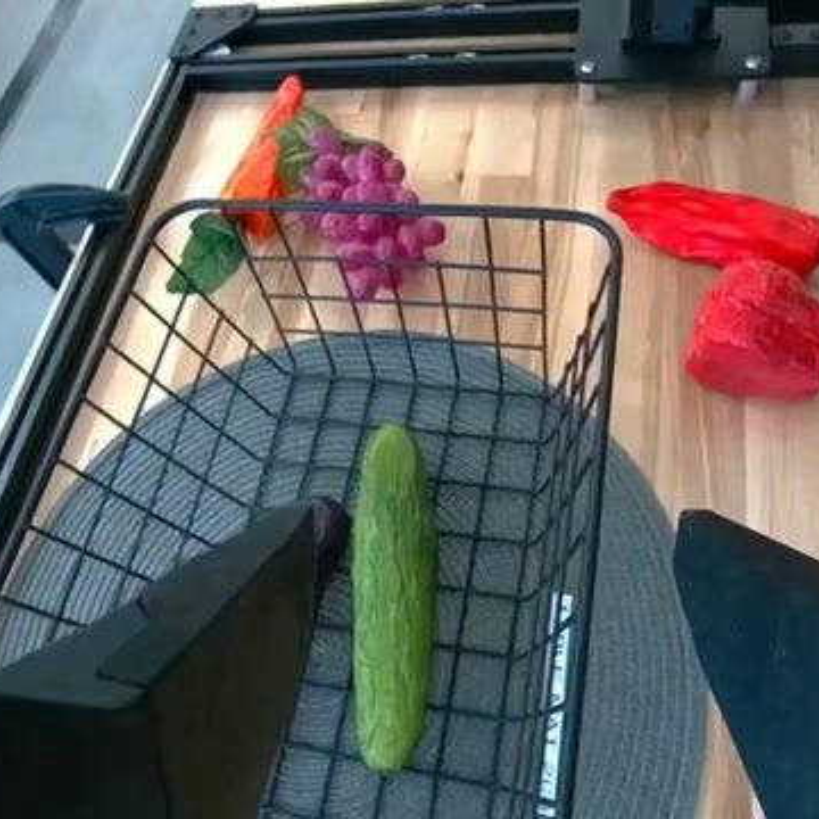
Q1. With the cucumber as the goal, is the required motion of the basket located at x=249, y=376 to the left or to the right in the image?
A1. right

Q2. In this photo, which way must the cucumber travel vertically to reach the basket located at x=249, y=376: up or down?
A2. up

